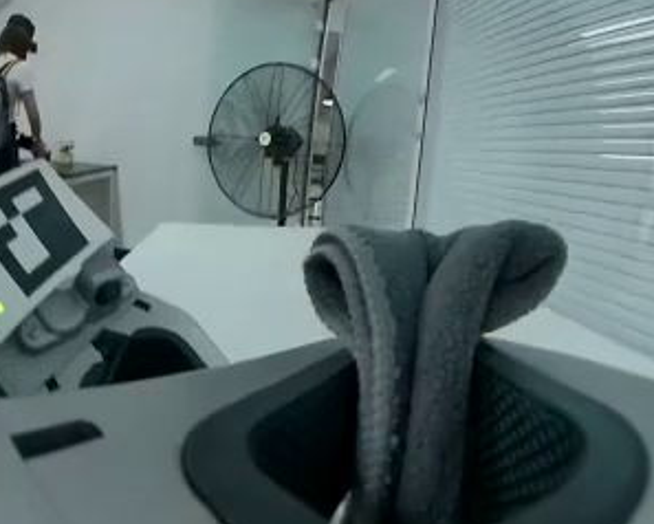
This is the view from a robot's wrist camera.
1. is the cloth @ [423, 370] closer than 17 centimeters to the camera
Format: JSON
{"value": true}
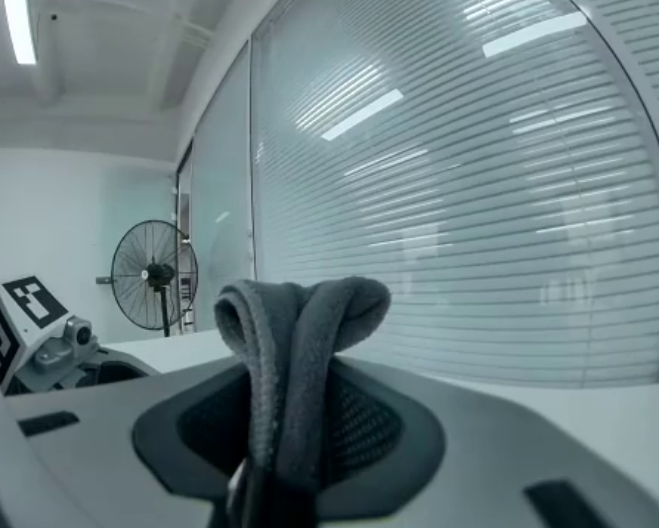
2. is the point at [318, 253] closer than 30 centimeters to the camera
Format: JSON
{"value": false}
